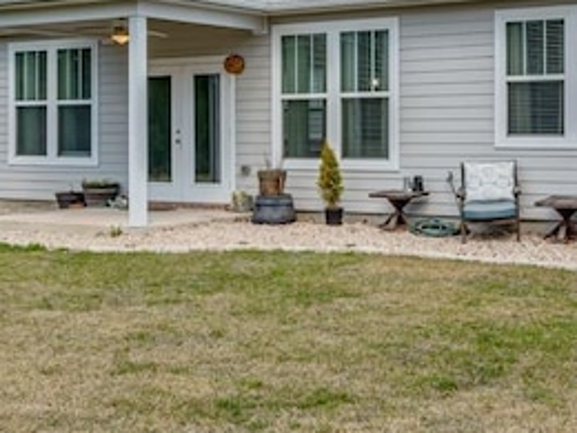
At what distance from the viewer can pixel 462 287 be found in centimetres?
774

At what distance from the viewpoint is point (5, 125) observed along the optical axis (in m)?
15.5

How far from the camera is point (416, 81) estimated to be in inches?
445

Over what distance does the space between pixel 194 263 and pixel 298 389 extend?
4.34m

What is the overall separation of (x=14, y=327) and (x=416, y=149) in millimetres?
5936

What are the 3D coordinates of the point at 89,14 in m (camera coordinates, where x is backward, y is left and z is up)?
(-11.57, 2.36, 2.43)

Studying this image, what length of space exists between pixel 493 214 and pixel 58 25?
252 inches

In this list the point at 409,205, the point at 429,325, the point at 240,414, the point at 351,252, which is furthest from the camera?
the point at 409,205

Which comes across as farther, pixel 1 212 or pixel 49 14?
pixel 1 212

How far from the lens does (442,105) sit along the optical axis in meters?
11.1

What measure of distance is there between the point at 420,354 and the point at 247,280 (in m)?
2.80

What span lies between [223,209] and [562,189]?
4.80 metres

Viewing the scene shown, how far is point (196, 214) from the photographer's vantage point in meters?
12.8

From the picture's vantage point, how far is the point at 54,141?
49.0 ft

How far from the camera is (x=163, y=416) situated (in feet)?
15.3

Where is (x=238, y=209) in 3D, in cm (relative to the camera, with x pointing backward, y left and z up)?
(-1275, 64, 10)

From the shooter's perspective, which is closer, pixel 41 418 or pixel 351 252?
pixel 41 418

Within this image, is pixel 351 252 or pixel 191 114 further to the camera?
pixel 191 114

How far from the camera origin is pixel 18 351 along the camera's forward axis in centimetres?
605

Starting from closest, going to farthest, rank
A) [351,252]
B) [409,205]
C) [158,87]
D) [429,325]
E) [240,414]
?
[240,414], [429,325], [351,252], [409,205], [158,87]

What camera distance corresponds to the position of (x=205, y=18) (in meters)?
11.7

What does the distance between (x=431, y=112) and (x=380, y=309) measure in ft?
15.7

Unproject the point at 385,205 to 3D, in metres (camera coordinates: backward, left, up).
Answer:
(-11.74, -1.20, 0.14)
